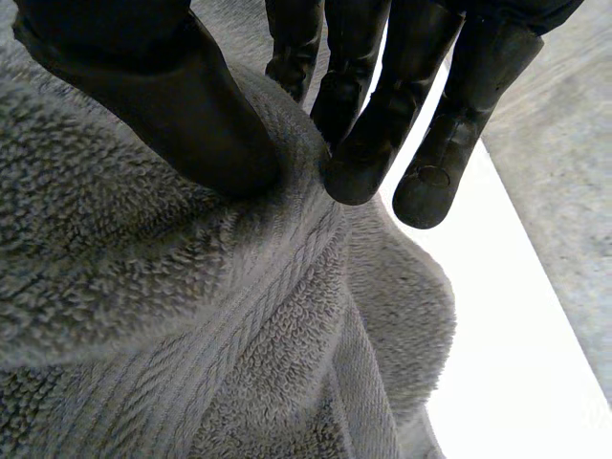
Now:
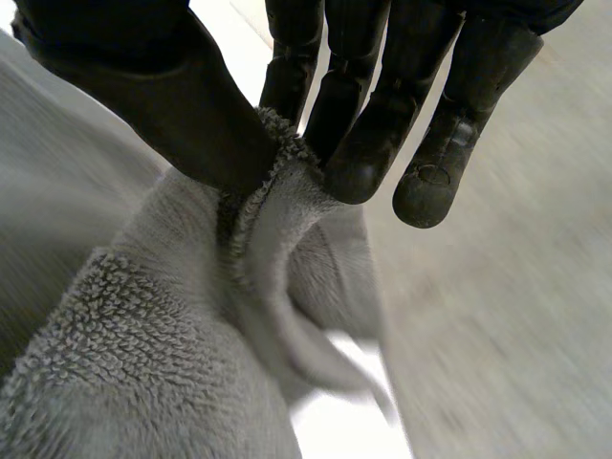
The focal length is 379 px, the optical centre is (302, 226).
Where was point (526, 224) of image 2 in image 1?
out of view
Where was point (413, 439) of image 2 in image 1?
[547, 268]
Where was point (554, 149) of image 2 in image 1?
out of view
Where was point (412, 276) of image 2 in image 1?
[536, 81]
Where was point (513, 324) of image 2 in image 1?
out of view
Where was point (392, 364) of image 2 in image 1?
[515, 191]
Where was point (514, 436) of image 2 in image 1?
out of view
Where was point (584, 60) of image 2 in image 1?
out of view
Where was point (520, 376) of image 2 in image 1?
out of view
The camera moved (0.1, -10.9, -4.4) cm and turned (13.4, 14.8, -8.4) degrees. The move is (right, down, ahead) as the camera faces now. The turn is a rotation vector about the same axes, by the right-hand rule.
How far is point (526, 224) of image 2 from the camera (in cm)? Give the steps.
Match in image 1: out of view, so can't triangulate
Depth ≈ 54.6 cm
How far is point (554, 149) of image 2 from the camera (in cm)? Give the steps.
Match in image 1: out of view, so can't triangulate
Depth ≈ 55.1 cm
